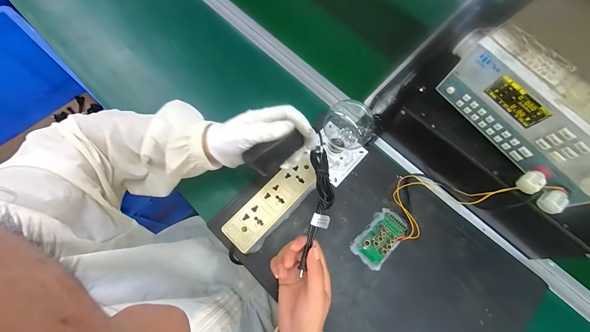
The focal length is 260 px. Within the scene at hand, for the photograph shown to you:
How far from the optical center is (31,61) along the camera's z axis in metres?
0.698

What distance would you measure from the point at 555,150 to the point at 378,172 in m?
0.218

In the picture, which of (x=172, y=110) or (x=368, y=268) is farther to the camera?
(x=368, y=268)

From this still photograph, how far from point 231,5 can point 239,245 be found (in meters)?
0.511

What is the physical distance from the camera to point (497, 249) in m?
0.414

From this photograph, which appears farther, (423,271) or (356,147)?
(356,147)

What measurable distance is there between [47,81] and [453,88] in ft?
3.315

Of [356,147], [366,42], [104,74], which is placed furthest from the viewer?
[366,42]

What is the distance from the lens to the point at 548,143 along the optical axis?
0.291m

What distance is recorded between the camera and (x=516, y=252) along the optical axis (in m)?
0.411

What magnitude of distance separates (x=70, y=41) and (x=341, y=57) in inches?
33.29

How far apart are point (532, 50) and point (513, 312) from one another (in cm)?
35.4

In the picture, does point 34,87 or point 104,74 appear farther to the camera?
point 34,87

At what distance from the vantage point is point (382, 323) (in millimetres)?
370

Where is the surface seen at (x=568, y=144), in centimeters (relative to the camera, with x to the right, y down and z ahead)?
(29.0, -2.3, 27.5)

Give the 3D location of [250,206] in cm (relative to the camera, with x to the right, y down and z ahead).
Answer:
(-6.7, 6.2, 39.4)

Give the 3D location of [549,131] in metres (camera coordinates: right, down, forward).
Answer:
(0.277, -0.038, 0.283)

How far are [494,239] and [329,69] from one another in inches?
33.83

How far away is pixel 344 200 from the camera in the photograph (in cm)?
43.1

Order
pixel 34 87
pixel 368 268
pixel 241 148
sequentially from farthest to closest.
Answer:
1. pixel 34 87
2. pixel 368 268
3. pixel 241 148

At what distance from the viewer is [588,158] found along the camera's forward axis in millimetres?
269

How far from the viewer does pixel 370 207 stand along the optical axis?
42.7cm

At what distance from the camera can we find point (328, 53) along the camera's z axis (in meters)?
1.045
